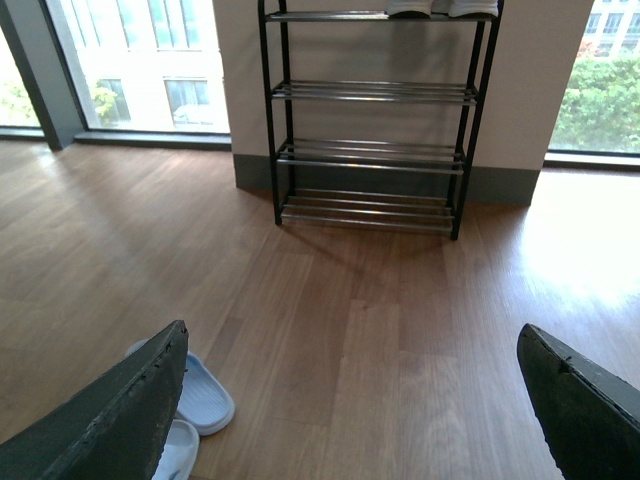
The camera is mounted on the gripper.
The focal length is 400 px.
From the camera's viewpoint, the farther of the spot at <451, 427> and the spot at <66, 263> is the spot at <66, 263>.
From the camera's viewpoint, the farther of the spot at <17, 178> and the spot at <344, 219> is the spot at <17, 178>.
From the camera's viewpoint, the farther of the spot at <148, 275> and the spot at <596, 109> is the spot at <596, 109>.
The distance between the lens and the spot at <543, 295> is eighty-eight centimetres.
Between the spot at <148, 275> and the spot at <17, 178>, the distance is eighty-six centimetres.
